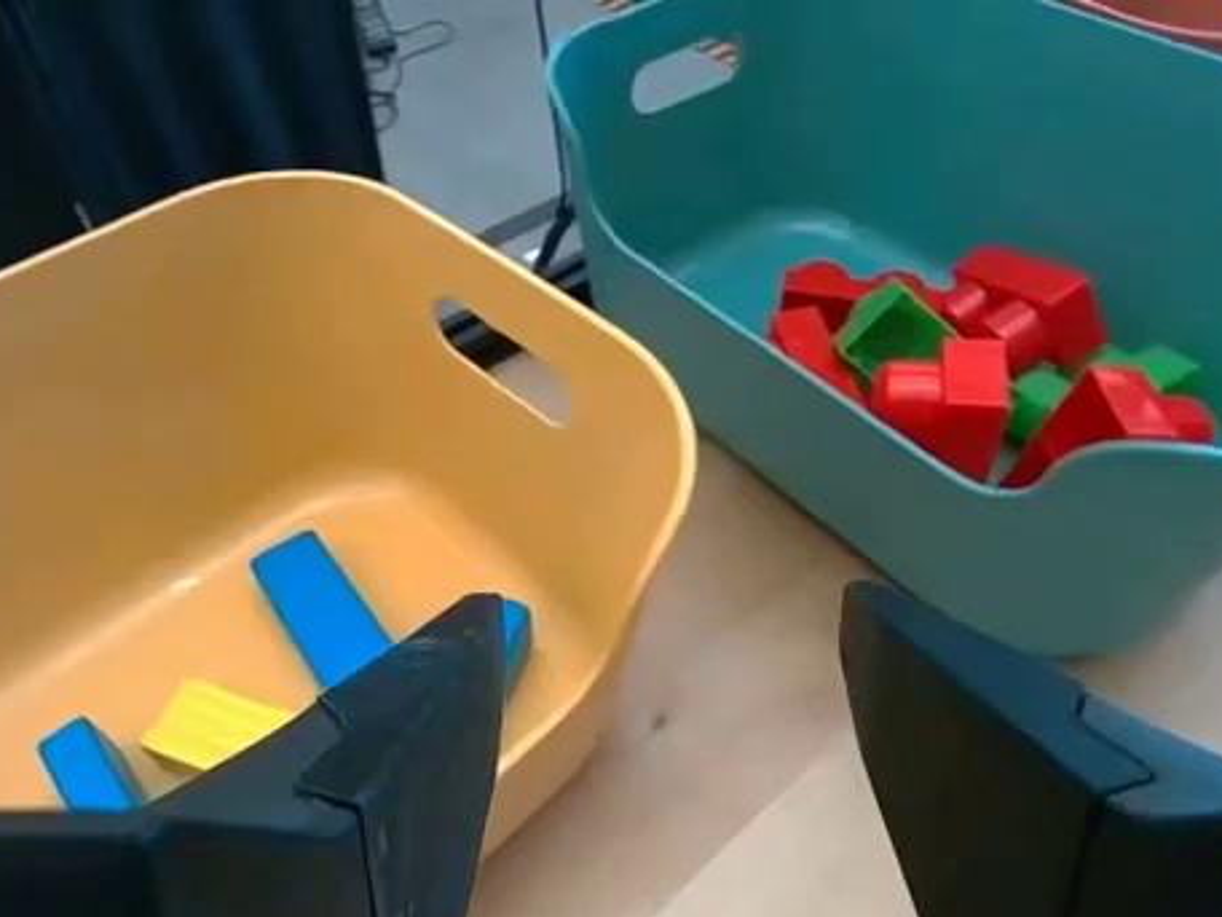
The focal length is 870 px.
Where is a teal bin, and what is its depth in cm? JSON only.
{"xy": [925, 130], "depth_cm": 37.7}
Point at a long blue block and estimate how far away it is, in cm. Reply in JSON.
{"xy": [79, 754], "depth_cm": 24.4}
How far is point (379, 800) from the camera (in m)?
0.062
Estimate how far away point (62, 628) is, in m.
0.284
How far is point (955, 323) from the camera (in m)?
0.348
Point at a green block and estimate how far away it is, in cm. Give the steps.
Location: (896, 331)
Opposite edges: (858, 370), (924, 304)
Size in the image = sqrt((924 - 858)**2 + (370 - 304)**2) = 93 px
Actual size ~ 3.2 cm
Distance = focal length * actual size / size in the image = 870 * 3.2 / 93 = 29.9 cm
